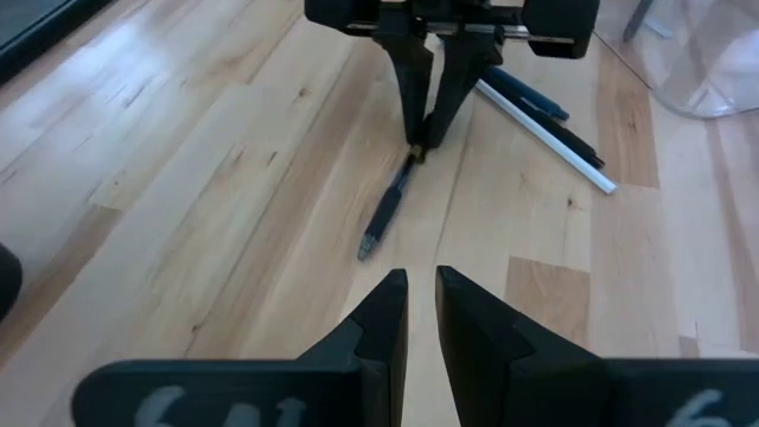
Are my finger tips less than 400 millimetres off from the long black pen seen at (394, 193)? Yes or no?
Yes

